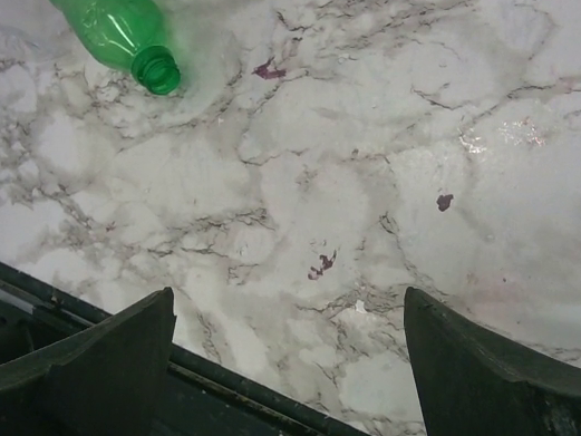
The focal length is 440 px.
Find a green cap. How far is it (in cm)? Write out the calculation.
Position in the image: (156, 69)
Endpoints: (137, 80), (174, 62)
Apparent span = sqrt((174 - 137)**2 + (80 - 62)**2) = 41 px
True span ~ 2.9 cm
Distance from the camera = focal length * true span / apparent span = 440 * 2.9 / 41 = 31.1 cm
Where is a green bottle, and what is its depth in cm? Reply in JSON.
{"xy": [116, 21], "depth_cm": 30.1}
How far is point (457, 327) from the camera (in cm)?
10.4
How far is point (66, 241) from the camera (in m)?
0.429
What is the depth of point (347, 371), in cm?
26.3
